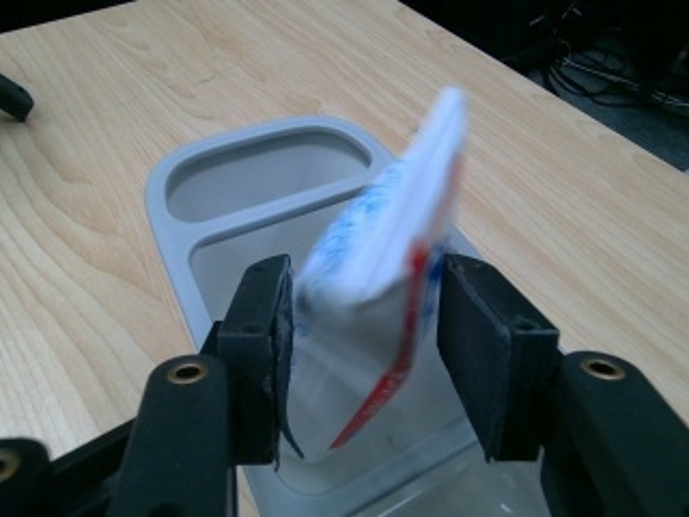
### what is distance of the grey two-compartment container at pixel [186, 203] to the camera
(Unit: cm)
~14.7 cm

### Is the surface at [100, 386] located more distant from the camera compared to the surface at [280, 300]?
yes

### Which of the surface at [659, 250] or the surface at [214, 113] is the shorter distance from the camera?
the surface at [659, 250]

### At what distance from the camera does the surface at [95, 149] appear, in cm?
~31.0 cm

### Compute the depth of the surface at [257, 154] in camera coordinates. (Unit: cm)
~15.8 cm

### What's the camera depth reading for the surface at [85, 238], in cm?
~26.5 cm

### Let me check the distance from the surface at [214, 113] to the grey two-compartment container at pixel [186, 203]. (Unit: cm)
~21.9 cm

